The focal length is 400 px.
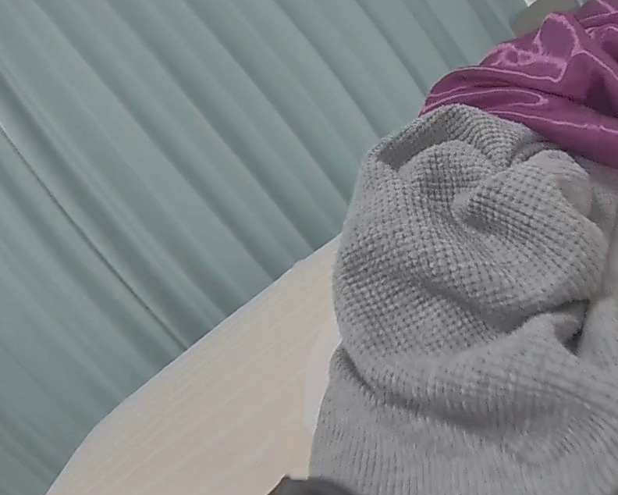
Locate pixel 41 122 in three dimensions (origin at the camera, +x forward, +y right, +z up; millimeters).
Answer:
(1352, -947, 485)

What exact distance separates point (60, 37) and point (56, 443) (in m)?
1.67

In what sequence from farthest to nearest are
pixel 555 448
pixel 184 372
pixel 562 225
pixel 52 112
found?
pixel 52 112 > pixel 184 372 > pixel 562 225 > pixel 555 448

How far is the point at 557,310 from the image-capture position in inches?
4.51

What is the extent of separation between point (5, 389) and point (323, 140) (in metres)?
1.71

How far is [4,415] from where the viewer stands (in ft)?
5.15

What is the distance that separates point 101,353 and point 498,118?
166.5 centimetres

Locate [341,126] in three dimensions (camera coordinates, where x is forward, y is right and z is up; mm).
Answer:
(1355, 100, 401)

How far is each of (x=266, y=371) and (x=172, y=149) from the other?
111.8 centimetres

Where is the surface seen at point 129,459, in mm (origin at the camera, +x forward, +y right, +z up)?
(517, -275, -293)

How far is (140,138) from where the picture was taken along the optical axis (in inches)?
53.52

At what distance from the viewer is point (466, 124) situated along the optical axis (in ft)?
0.57

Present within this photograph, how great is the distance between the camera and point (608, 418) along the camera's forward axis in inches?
3.11

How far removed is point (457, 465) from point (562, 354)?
0.162 ft

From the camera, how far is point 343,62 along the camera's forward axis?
1326mm

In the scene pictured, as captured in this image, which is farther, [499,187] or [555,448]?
[499,187]

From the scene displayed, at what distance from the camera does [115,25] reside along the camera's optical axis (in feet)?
4.26

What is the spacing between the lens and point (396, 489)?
0.393ft

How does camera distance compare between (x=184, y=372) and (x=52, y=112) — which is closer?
(x=184, y=372)

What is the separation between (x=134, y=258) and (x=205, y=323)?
0.34 m

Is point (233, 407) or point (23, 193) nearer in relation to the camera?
point (233, 407)

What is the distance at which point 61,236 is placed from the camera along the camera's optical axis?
1425 millimetres

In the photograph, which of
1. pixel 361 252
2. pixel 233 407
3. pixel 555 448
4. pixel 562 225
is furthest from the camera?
pixel 233 407
